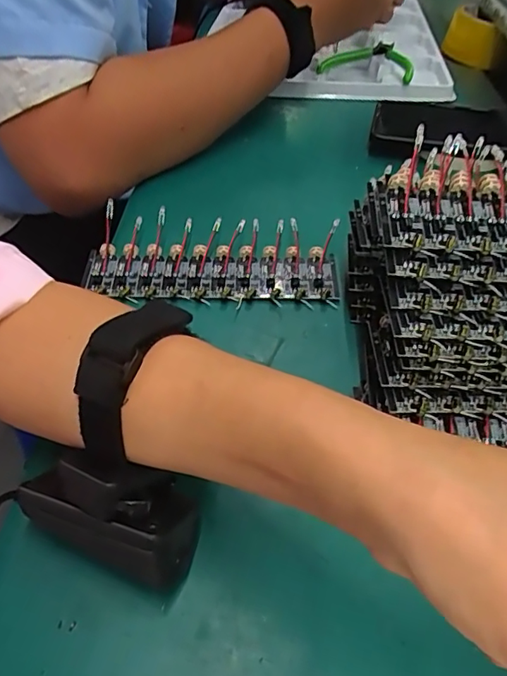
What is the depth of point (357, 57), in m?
0.545
